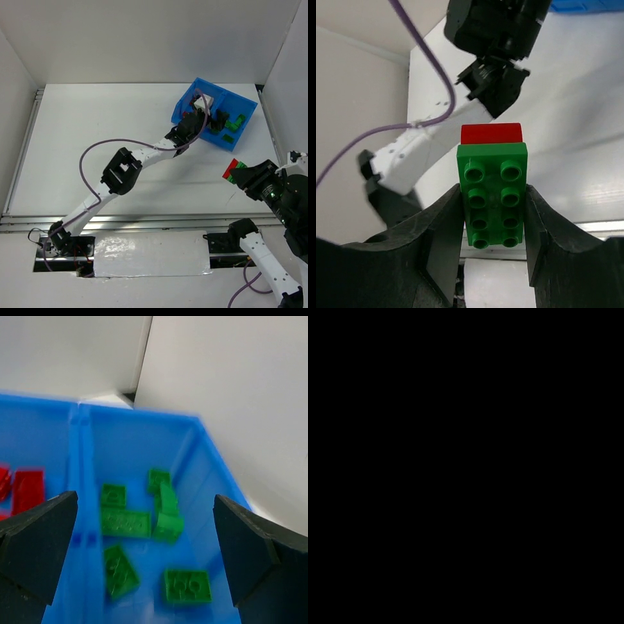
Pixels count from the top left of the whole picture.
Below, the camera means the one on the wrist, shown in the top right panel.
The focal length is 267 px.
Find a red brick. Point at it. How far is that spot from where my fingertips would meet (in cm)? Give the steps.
Where the fingertips would meet: at (494, 190), depth ~ 14.9 cm
Red brick: at (491, 132), depth ~ 13.4 cm
Ahead = object depth - fingertip depth = 13.4 - 14.9 = -1.5 cm
Right of the fingertips ~ -0.1 cm
Down from the fingertips ~ -3.1 cm
Distance = sqrt(ahead**2 + right**2 + down**2) = sqrt((-1.5)**2 + (-0.1)**2 + (-3.1)**2) = 3.4 cm
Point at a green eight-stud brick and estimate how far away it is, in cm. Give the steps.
Location: (493, 194)
Edge pixels: (463, 197), (524, 194)
Size in the image = sqrt((524 - 463)**2 + (197 - 194)**2) = 61 px
Physical size ~ 3.0 cm
Distance = focal length * physical size / size in the image = 267 * 3.0 / 61 = 13.1 cm
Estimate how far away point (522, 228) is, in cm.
14.2
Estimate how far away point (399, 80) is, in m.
1.068
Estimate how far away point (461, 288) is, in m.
0.629
